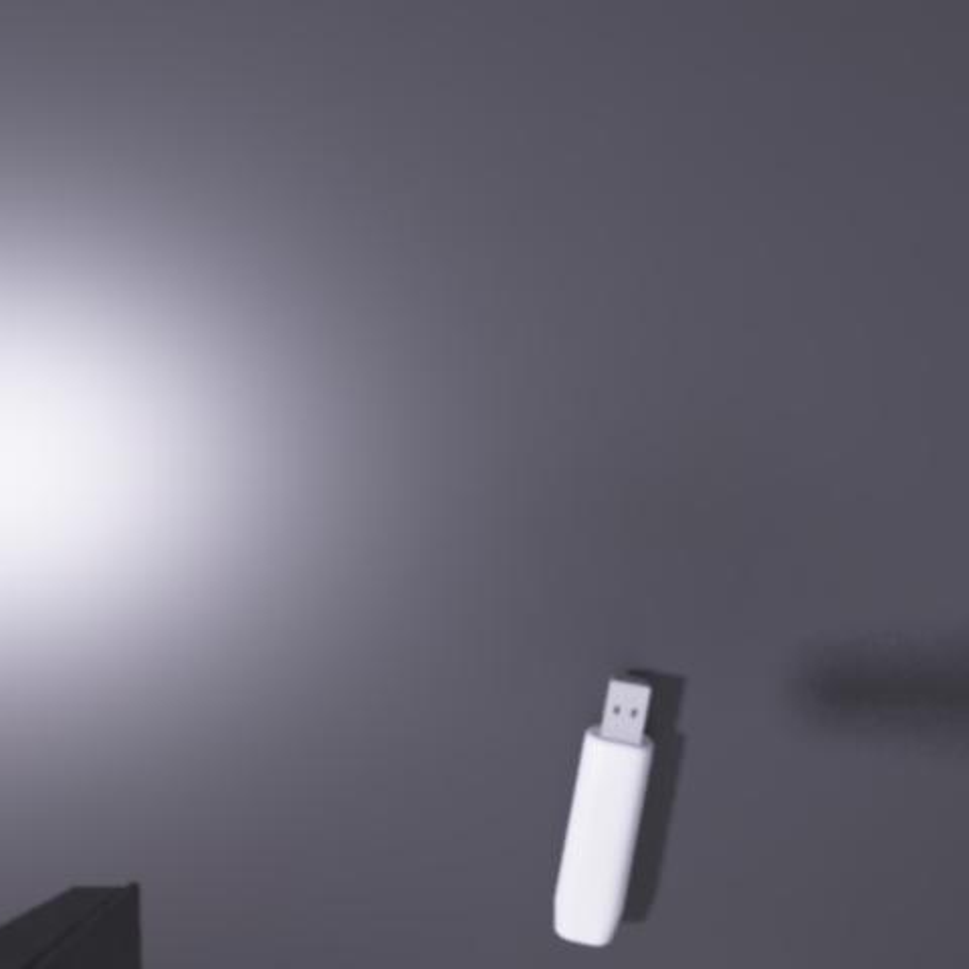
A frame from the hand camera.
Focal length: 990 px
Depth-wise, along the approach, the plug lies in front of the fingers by 4 in.
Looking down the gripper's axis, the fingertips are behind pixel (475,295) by 4 in.
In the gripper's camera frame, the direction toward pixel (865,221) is up.
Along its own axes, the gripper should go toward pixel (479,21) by 1 in to the left and 5 in up.
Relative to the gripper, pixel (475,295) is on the left.
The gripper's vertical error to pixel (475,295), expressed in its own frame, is 3 in up.
